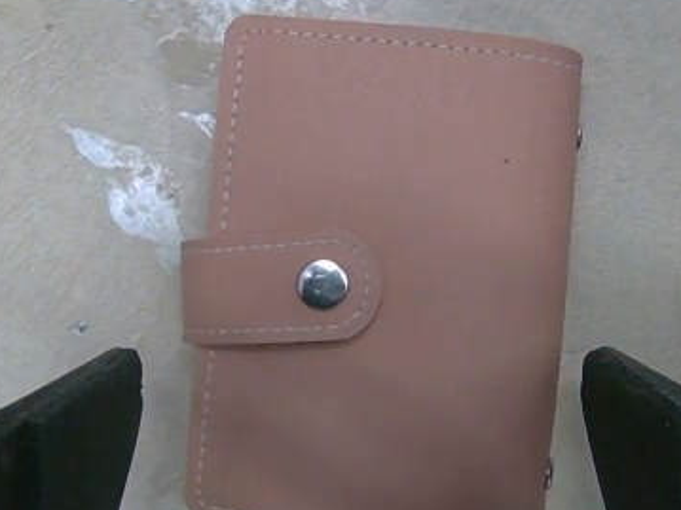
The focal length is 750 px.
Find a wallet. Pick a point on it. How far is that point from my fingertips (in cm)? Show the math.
Where the fingertips would meet: at (359, 364), depth ≈ 15.0 cm
Wallet: at (376, 273), depth ≈ 14.5 cm
Ahead = object depth - fingertip depth = 14.5 - 15.0 = -0.5 cm
Right of the fingertips ≈ 0.3 cm
Down from the fingertips ≈ -1.8 cm
Distance = sqrt(ahead^2 + right^2 + down^2) = sqrt((-0.5)^2 + 0.3^2 + (-1.8)^2) = 1.9 cm
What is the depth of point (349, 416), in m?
0.149
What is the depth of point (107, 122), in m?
0.171
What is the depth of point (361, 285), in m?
0.145
